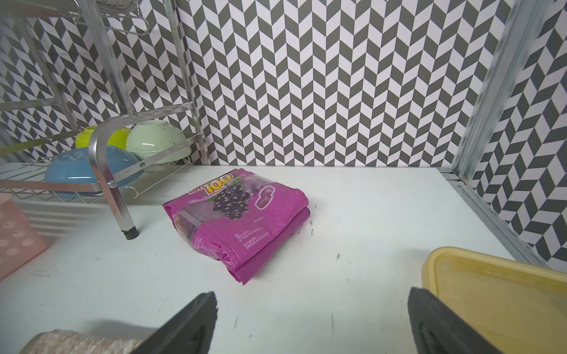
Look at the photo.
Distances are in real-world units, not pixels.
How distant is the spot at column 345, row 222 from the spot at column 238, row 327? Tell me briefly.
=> Estimated: 19cm.
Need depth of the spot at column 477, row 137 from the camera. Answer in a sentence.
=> I'd say 40cm.
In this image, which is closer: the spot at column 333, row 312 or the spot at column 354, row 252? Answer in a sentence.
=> It looks like the spot at column 333, row 312 is nearer.
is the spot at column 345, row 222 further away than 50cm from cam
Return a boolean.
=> False
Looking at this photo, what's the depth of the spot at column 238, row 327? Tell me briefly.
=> Around 19cm.
